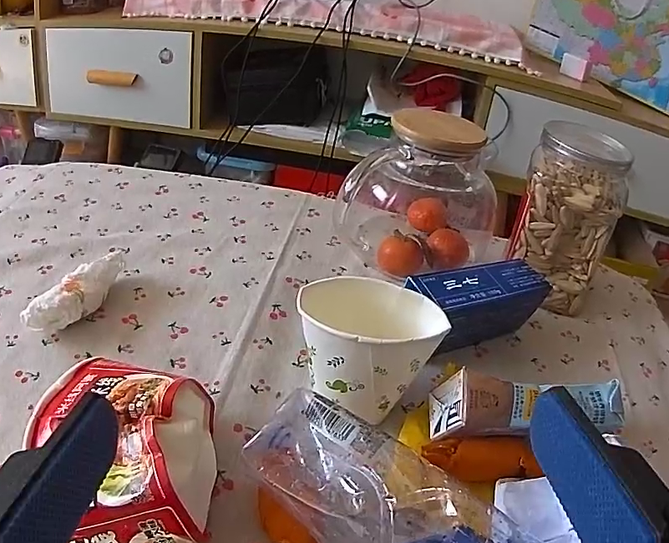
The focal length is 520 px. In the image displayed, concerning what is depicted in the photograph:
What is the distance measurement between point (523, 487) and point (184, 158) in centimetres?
97.2

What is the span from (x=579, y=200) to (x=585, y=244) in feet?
0.143

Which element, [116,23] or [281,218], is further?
[116,23]

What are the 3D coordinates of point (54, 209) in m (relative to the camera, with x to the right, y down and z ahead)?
(-0.283, -0.061, 0.464)

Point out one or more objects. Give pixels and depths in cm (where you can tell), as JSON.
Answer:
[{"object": "crushed clear bottle", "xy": [402, 513]}, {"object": "red noodle cup", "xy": [135, 471], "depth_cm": 21.1}, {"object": "paper cup", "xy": [369, 338]}, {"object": "tissue wad", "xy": [73, 292], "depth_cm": 33.4}]

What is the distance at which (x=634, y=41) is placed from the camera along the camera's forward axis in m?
0.901

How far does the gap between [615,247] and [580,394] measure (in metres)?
0.972

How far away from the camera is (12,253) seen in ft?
1.300

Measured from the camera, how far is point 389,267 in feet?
1.446

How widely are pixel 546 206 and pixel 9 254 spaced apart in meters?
0.467

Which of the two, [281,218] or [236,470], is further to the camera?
[281,218]

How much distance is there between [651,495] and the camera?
7.0cm

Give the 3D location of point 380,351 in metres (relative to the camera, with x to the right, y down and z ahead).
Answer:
(0.024, 0.043, 0.271)

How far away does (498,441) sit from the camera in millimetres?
271

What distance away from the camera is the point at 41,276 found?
38.1cm

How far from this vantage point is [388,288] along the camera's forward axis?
306 mm

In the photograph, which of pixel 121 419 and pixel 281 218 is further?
pixel 281 218

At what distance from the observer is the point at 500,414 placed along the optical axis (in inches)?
10.40
